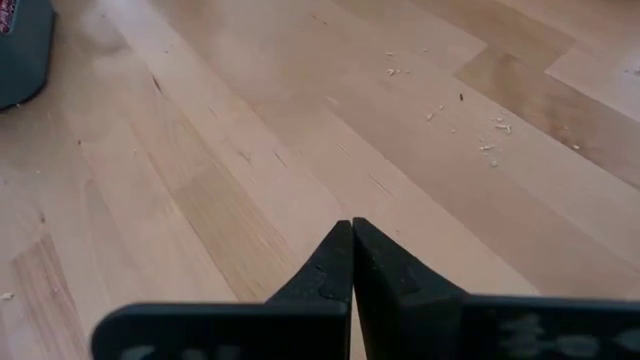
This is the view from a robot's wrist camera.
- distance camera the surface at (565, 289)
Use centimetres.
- roughly 18.1 cm
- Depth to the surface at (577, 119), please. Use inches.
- roughly 9.0 in
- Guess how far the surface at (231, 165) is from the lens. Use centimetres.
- roughly 25.9 cm
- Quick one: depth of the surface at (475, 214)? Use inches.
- roughly 8.3 in
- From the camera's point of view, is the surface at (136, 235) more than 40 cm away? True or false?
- false
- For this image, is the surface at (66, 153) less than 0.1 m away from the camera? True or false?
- false
